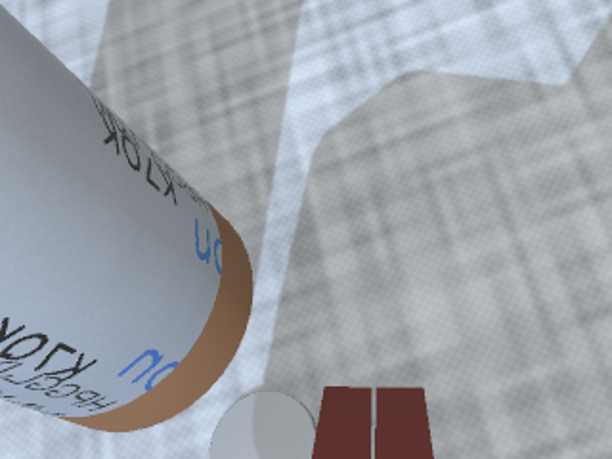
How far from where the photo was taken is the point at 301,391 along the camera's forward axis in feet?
0.531

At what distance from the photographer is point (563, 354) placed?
0.147 m

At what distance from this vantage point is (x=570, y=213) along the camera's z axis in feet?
0.513

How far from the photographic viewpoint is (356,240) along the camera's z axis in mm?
170

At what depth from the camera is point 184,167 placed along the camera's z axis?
19.3 centimetres

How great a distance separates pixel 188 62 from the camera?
20.5 cm
